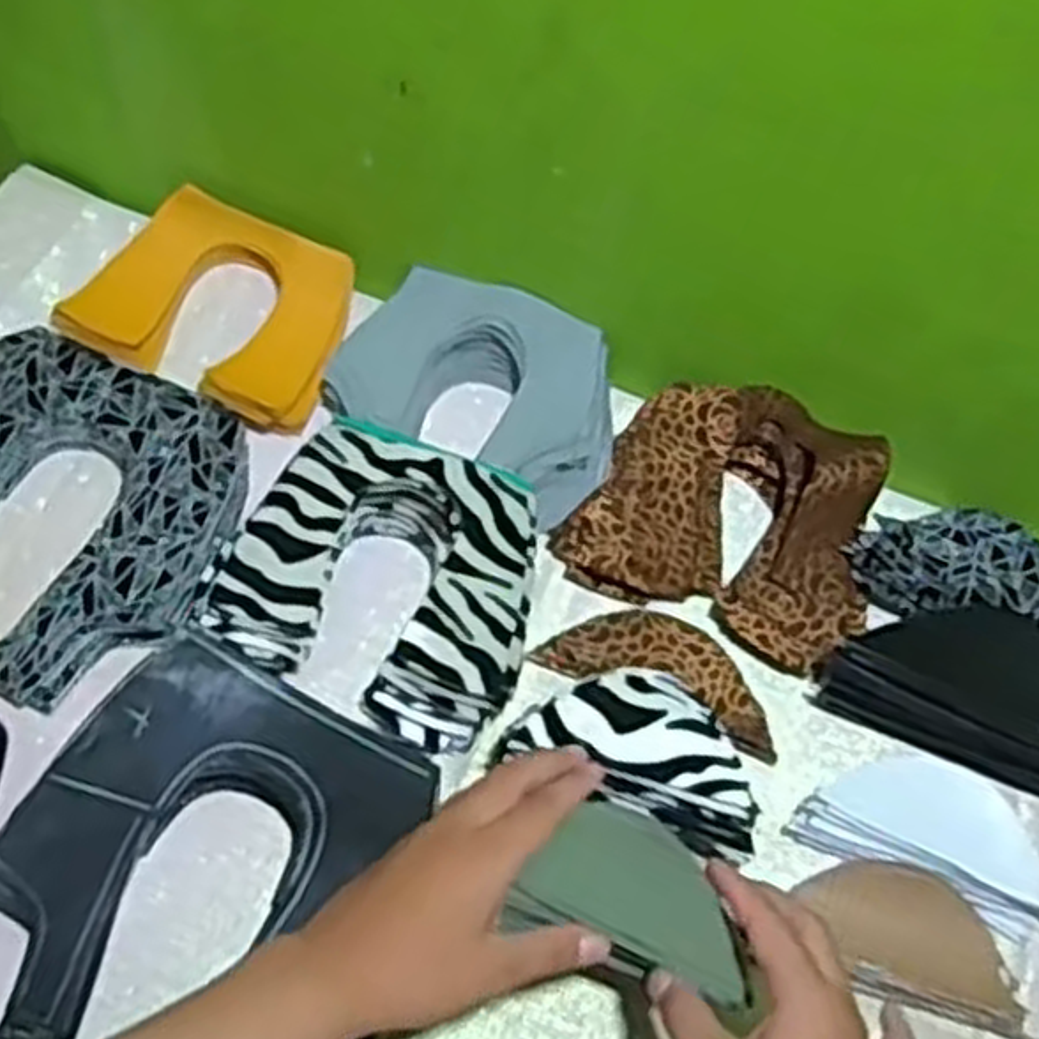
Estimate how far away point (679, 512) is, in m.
0.667
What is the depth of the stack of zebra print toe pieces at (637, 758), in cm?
60.8
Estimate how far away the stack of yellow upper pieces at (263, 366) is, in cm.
75.6
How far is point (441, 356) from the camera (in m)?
0.708
